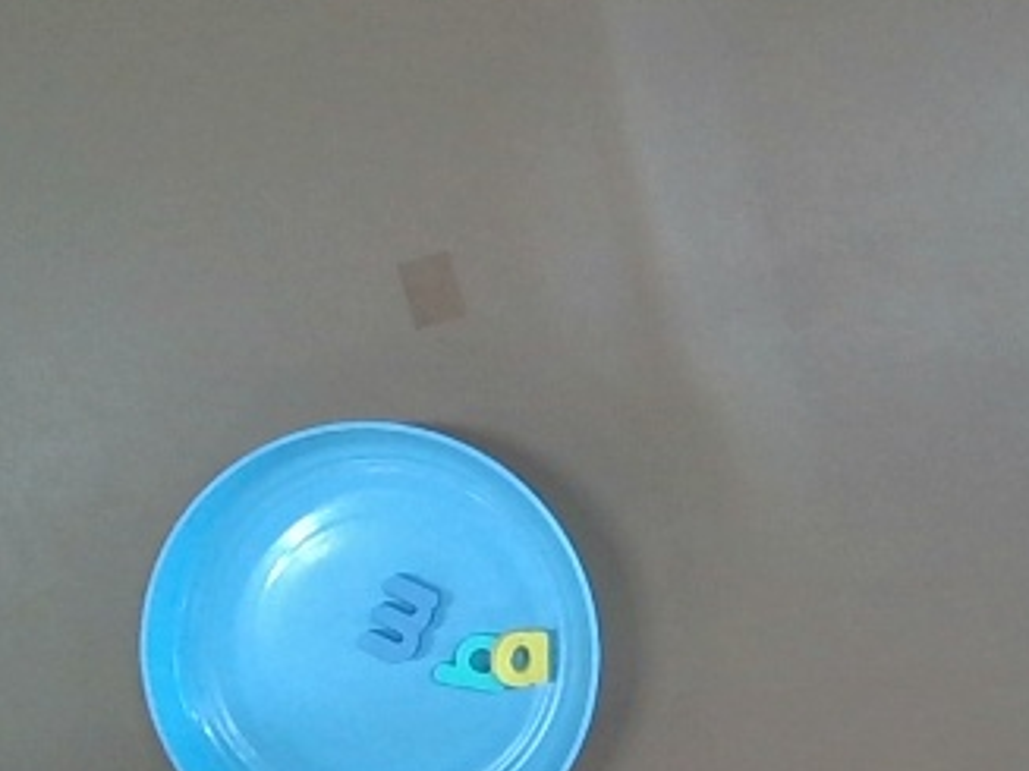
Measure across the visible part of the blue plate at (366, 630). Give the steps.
Actual span ≈ 19.7 cm
Edges: (143, 649), (599, 649)
Span in pixels = 599 - 143 = 456 px
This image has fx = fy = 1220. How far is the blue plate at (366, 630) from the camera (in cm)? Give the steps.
Depth = focal length × actual span / span in pixels = 1220 × 19.7 / 456 = 52.7 cm
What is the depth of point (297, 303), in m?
0.54
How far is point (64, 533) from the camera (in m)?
0.54
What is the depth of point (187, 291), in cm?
53.6
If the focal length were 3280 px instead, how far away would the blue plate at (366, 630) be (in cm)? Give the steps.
Depth = focal length × actual span / span in pixels = 3280 × 19.7 / 456 = 141.7 cm
